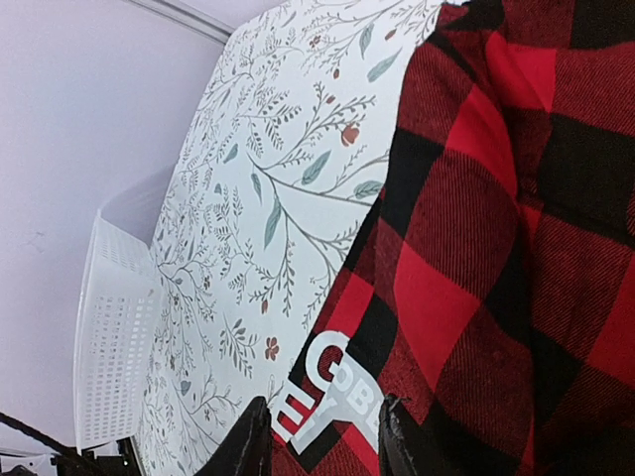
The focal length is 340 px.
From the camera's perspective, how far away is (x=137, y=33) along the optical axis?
0.44 metres

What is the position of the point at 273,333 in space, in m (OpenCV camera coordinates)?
(-0.031, 0.066, 0.221)

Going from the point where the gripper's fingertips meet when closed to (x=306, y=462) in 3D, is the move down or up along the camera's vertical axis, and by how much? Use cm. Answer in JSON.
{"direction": "down", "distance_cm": 7.2}

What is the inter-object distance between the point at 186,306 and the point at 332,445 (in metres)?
0.25

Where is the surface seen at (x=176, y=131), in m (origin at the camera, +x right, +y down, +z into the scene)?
(-0.251, -0.184, 0.540)

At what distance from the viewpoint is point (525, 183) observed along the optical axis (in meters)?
0.11

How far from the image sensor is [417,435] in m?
0.07

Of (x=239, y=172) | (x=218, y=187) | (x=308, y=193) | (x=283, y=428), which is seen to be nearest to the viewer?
(x=283, y=428)

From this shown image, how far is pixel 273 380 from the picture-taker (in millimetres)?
212

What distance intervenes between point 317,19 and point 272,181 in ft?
0.55

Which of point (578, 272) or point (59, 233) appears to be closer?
point (578, 272)

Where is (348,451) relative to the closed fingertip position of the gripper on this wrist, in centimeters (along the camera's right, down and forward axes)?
(1.3, 5.2, 4.8)

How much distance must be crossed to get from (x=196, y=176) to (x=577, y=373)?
16.72 inches

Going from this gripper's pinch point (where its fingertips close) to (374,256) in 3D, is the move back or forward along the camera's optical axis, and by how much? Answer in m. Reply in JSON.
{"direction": "forward", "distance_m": 0.062}

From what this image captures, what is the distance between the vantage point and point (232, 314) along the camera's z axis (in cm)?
26.7

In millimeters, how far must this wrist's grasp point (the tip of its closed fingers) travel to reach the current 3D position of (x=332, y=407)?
72

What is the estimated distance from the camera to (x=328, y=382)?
16.1 centimetres

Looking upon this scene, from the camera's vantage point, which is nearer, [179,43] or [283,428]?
[283,428]

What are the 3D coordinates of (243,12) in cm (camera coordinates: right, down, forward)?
(-11.6, -34.5, 43.4)

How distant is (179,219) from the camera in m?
0.43

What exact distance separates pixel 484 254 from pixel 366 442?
10.2cm

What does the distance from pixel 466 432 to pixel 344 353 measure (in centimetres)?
7.9

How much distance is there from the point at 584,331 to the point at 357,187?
14.0 cm

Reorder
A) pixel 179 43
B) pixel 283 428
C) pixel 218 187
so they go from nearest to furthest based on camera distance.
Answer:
1. pixel 283 428
2. pixel 218 187
3. pixel 179 43

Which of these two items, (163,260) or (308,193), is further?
(163,260)

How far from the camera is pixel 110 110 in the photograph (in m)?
0.46

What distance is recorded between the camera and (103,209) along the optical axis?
505 millimetres
